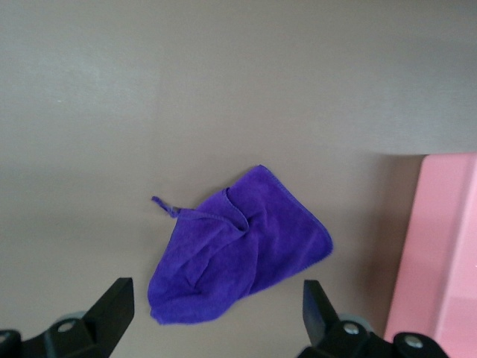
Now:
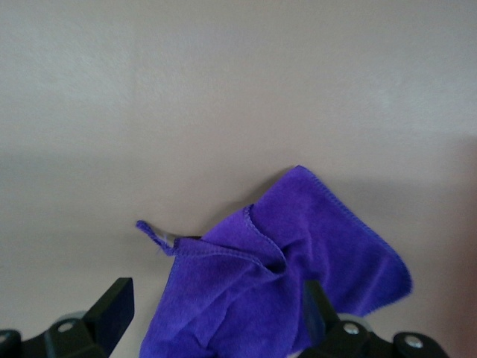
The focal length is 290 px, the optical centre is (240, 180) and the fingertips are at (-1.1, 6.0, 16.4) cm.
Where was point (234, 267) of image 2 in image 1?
[215, 225]
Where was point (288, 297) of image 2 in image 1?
[250, 251]
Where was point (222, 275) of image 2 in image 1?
[207, 231]
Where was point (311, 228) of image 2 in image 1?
[268, 207]
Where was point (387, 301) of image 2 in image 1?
[317, 260]
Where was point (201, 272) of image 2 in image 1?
[193, 232]
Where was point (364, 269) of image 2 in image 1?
[302, 237]
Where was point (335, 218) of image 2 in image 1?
[283, 201]
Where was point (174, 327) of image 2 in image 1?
[173, 266]
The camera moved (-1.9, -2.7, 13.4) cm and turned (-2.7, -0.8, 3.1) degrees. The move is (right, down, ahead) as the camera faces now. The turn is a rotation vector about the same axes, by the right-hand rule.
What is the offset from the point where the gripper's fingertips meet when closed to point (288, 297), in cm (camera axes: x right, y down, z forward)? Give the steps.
Match in image 1: (250, 251)
Lens distortion: small
Corrected for the turn = (250, 251) rotated by (2.7, 0.8, -3.1) degrees = (257, 236)
Parallax in y = 236 - 297 = -61 px
Pixels from centre = 236 - 180 = 56 px
Depth = (focal length * move down - pixels from centre * move ahead) / parallax = (290 * (-2.7) - 56 * 13.4) / (-61) = (-783 - 750.4) / (-61) = -1533.4 / (-61) = 25.1 cm
Right of the camera ≈ 4.2 cm
Down from the camera ≈ 10.3 cm
From the fingertips = (right, down, depth) - fingertips = (4.2, 10.3, 25.1) - (-1.1, 6.0, 16.4) = (5.3, 4.3, 8.7) cm
Would closing now pinch that exact spot? no
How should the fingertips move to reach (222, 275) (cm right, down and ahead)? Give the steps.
Match in image 1: (207, 231)
Lens distortion: small
Corrected for the turn = (207, 231) rotated by (2.7, 0.8, -3.1) degrees = (214, 219)
Parallax in y = 219 - 275 = -56 px
Pixels from centre = 219 - 180 = 39 px
Depth = (focal length * move down - pixels from centre * move ahead) / parallax = (290 * (-2.7) - 39 * 13.4) / (-56) = (-783 - 522.6) / (-56) = -1305.6 / (-56) = 23.3 cm
Right of the camera = (x - centre x) * depth / focal length = (222 - 240) * 23.3 / 290 = -1.4 cm
Down from the camera = (y - centre y) * depth / focal length = (275 - 180) * 23.3 / 290 = 7.6 cm
From the fingertips = (right, down, depth) - fingertips = (-1.4, 7.6, 23.3) - (-1.1, 6.0, 16.4) = (-0.3, 1.6, 6.9) cm
Would closing now pinch that exact spot? no
